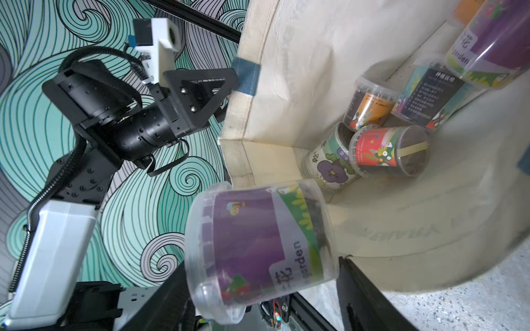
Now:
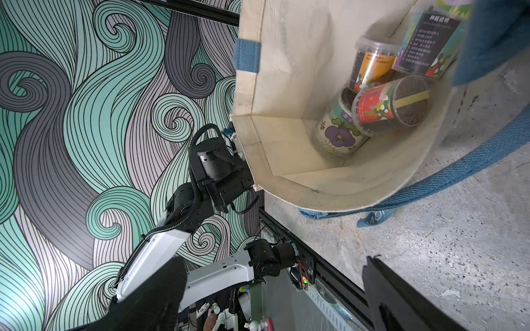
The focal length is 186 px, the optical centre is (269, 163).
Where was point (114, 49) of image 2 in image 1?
[80, 36]
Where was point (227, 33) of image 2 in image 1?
[215, 43]
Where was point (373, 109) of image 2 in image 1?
[373, 153]
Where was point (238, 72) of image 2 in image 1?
[233, 92]
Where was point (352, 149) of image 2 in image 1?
[343, 186]
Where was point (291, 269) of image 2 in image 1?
[262, 302]
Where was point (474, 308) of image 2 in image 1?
out of view
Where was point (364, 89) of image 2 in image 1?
[363, 130]
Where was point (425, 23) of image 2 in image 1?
[430, 78]
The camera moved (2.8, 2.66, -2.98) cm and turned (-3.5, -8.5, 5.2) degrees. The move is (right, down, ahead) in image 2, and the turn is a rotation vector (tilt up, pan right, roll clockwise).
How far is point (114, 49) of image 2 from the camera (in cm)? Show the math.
Match in image 1: (80, 36)
Lens distortion: small, but non-square pixels can throw off triangulation
Estimated depth: about 61.1 cm
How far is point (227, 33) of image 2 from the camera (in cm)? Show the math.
Match in image 1: (215, 43)
Lens distortion: small, but non-square pixels can throw off triangulation
Estimated depth: about 75.8 cm
